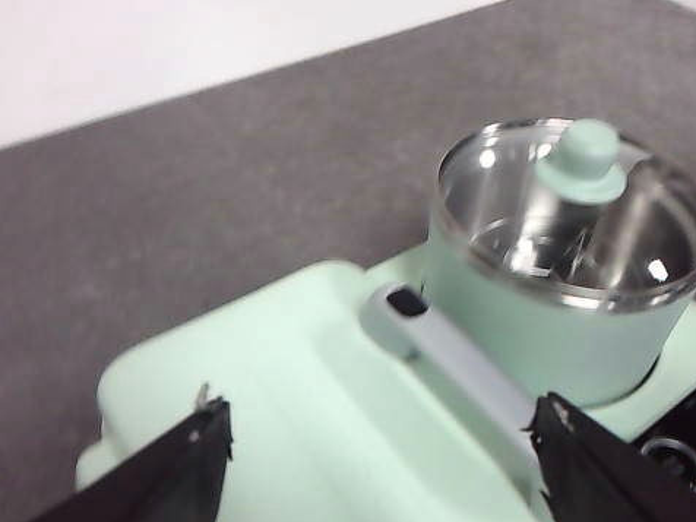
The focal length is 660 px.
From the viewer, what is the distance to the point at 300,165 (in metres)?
0.635

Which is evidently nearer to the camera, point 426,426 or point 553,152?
point 426,426

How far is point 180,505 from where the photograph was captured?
99 mm

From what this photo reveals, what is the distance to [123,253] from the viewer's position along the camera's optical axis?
54.6 cm

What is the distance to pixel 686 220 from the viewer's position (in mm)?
386

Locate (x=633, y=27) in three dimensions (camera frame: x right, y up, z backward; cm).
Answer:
(38.1, 31.2, -86.9)

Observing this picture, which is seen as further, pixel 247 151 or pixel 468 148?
pixel 247 151

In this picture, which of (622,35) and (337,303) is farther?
(622,35)

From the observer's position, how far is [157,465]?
3.77 inches

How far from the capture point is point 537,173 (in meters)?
0.361

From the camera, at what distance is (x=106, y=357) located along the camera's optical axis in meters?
0.468

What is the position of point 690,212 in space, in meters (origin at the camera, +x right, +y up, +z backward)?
(0.204, 0.029, -0.385)

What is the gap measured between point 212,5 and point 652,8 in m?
0.616

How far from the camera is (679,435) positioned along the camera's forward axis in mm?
356

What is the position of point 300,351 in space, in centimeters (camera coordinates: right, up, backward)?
(-2.6, -4.9, -36.3)

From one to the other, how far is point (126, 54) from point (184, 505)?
2.124 feet

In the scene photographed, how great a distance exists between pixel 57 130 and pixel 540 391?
0.540 metres

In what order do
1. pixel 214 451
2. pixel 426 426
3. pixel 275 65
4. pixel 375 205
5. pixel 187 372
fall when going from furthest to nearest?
pixel 275 65 → pixel 375 205 → pixel 187 372 → pixel 426 426 → pixel 214 451

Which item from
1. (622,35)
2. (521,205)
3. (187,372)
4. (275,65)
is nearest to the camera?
(187,372)

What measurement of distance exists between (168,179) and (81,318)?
0.173m

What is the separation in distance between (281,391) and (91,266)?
261 millimetres

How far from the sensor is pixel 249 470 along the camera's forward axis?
31.1 cm

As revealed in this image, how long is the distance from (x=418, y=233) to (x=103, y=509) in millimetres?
493
